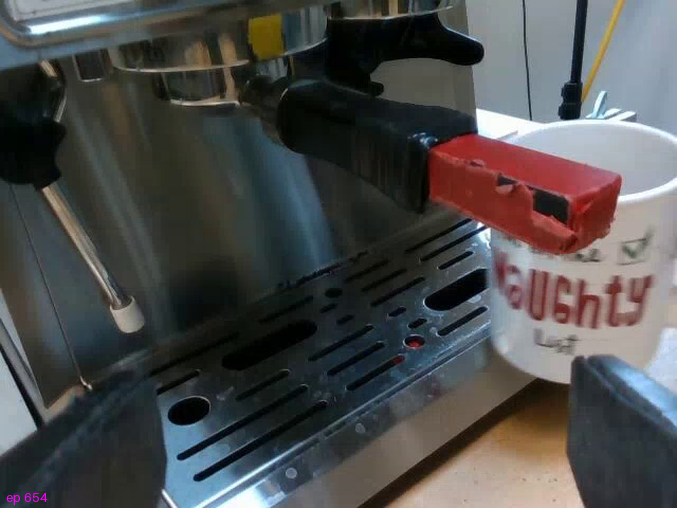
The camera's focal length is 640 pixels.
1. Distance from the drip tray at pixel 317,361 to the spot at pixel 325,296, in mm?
63
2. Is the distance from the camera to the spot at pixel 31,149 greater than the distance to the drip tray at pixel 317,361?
no
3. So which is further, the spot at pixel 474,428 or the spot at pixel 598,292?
spot at pixel 474,428
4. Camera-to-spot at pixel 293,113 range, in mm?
218
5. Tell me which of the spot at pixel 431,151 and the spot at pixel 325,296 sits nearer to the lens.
spot at pixel 431,151
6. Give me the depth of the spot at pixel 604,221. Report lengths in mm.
151
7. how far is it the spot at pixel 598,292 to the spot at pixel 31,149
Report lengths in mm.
240
